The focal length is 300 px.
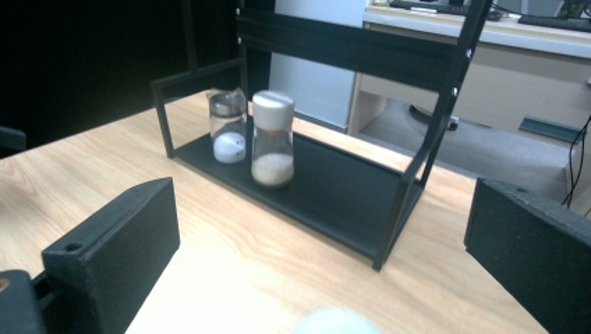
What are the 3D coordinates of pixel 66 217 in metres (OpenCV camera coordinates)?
(-0.315, 0.070, 0.413)

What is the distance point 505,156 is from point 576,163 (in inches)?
26.37

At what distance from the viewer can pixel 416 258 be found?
37.5 cm

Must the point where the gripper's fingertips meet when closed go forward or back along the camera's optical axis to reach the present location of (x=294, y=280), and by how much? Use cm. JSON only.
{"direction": "forward", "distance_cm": 23.0}

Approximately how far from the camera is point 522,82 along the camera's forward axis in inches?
48.94

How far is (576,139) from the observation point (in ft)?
3.957

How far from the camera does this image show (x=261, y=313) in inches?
12.09

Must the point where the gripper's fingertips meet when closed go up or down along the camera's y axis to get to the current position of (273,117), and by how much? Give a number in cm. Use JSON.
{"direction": "up", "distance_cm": 7.2}

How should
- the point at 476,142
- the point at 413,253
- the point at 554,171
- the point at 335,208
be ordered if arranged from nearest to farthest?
the point at 413,253 → the point at 335,208 → the point at 554,171 → the point at 476,142

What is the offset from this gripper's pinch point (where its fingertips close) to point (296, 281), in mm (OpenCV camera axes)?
(-8, 122, 228)

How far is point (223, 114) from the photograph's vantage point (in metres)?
0.481

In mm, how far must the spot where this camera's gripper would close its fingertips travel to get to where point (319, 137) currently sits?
526

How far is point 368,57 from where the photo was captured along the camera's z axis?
44.2cm

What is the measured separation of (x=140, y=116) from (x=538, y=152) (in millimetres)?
2364

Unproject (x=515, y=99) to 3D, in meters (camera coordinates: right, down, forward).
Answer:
(0.935, -0.289, 1.281)

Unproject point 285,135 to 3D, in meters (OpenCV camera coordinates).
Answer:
(-0.014, -0.044, 0.427)

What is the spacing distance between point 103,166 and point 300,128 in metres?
0.377

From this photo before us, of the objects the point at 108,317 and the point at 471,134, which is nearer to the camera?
the point at 108,317

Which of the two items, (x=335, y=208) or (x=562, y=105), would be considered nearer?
(x=335, y=208)

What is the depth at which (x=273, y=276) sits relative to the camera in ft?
1.136

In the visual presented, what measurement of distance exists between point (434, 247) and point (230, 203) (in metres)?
0.286

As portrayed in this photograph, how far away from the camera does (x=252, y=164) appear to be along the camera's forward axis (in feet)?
1.540

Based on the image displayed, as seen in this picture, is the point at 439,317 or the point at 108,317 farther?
the point at 439,317

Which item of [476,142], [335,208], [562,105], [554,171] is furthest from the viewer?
[476,142]

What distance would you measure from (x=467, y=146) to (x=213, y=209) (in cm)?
204.0

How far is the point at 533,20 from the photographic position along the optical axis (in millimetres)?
1342

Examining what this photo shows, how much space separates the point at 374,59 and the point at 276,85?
5.848ft
